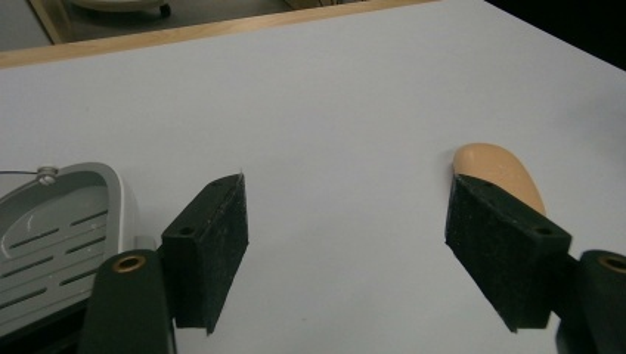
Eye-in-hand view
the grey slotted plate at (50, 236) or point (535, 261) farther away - The grey slotted plate at (50, 236).
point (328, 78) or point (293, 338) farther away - Point (328, 78).
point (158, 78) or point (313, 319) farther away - Point (158, 78).
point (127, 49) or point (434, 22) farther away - Point (434, 22).
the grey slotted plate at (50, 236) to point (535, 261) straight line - 8.1 inches.
